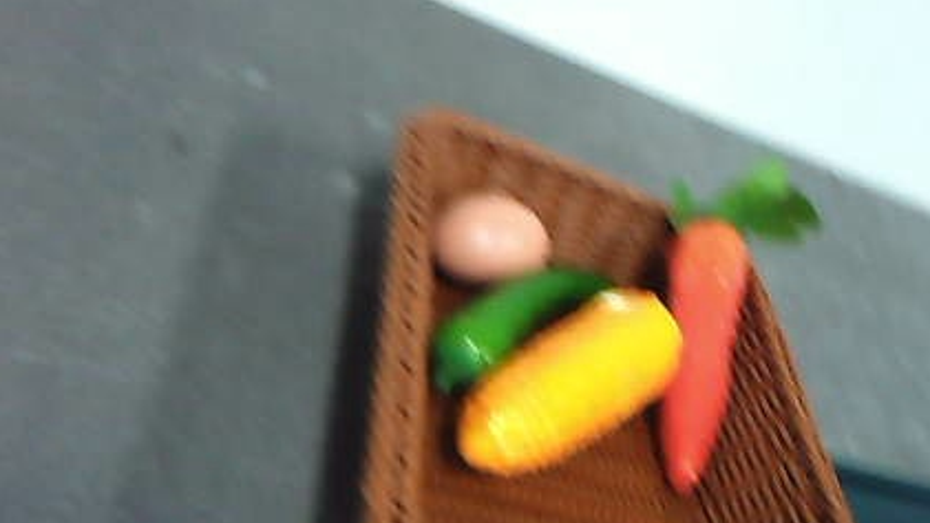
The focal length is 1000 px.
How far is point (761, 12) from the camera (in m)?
0.776
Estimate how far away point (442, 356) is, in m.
0.402
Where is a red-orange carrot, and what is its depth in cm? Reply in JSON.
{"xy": [703, 349], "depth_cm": 46.8}
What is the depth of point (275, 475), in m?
0.364
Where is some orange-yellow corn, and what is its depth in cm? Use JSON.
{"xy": [568, 376], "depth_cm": 39.8}
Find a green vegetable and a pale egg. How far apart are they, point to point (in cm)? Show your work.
Green vegetable: pixel (504, 321), depth ≈ 42.6 cm
Pale egg: pixel (489, 239), depth ≈ 45.6 cm
Gap in the image plane ≈ 4.0 cm
Depth gap = 45.6 - 42.6 = 3.0 cm
Distance = √(gap in the image plane² + depth gap²) = √(4.0² + 3.0²) = 5.0 cm
